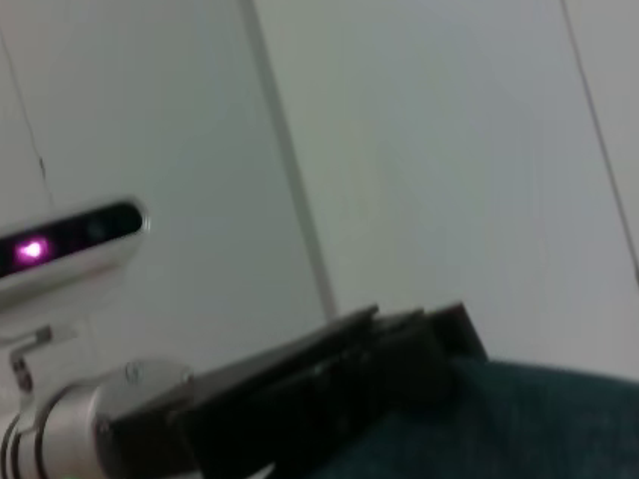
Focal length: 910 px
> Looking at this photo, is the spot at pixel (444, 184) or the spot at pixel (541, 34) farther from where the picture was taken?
Looks like the spot at pixel (444, 184).
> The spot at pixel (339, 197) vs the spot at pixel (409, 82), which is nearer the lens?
The nearer one is the spot at pixel (409, 82).
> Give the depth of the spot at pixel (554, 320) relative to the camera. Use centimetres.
Roughly 82.2 centimetres from the viewpoint.
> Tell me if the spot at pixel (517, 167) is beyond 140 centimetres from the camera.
No
